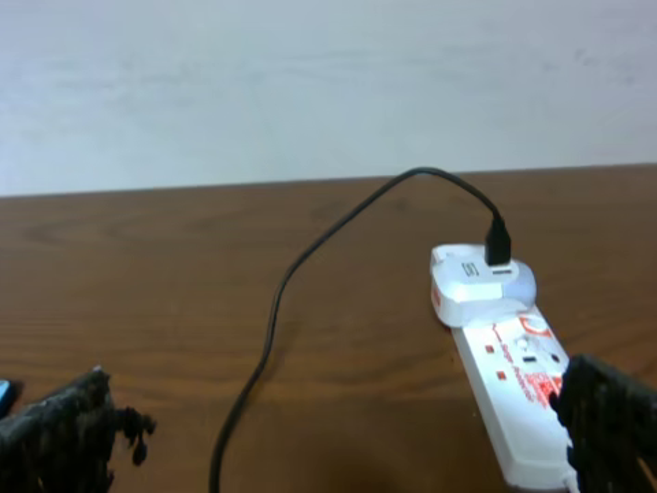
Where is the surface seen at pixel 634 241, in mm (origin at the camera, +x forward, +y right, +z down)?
(441, 305, -5)

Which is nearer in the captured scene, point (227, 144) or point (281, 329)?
point (281, 329)

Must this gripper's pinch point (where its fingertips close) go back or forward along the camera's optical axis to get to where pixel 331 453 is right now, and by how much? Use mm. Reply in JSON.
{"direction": "forward", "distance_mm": 176}

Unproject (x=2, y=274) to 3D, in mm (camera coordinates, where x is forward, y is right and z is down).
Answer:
(455, -339, 29)

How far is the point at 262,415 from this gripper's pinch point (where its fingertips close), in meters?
0.22

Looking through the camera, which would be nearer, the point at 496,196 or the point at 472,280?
the point at 472,280

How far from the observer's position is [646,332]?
341mm

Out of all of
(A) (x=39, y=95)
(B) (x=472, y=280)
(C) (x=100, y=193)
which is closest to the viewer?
(B) (x=472, y=280)

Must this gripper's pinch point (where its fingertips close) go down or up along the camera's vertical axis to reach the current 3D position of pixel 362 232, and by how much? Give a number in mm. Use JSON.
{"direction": "up", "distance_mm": 50}

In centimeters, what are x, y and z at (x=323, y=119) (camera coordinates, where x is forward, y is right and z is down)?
(55.5, -0.6, -15.8)

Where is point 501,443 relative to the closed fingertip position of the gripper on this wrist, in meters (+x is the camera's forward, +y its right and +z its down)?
(0.158, 0.100, 0.077)

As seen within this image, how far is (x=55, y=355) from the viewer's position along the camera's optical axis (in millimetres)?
354

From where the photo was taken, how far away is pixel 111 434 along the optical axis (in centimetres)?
8.8

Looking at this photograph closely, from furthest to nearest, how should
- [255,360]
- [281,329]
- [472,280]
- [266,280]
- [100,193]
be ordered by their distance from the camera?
[100,193] → [266,280] → [281,329] → [255,360] → [472,280]

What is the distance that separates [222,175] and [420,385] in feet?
1.31

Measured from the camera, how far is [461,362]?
32.5 cm

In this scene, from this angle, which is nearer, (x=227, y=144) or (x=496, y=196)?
(x=496, y=196)

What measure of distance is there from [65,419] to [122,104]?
0.55 m

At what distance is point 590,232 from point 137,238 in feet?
1.61

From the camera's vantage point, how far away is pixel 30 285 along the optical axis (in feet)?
1.43

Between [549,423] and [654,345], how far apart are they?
143mm

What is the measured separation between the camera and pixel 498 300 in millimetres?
306

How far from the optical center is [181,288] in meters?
0.42

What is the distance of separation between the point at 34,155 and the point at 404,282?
1.666ft

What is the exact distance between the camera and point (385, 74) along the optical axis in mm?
525

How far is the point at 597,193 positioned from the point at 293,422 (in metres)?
0.45

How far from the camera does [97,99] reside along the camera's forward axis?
0.54 meters
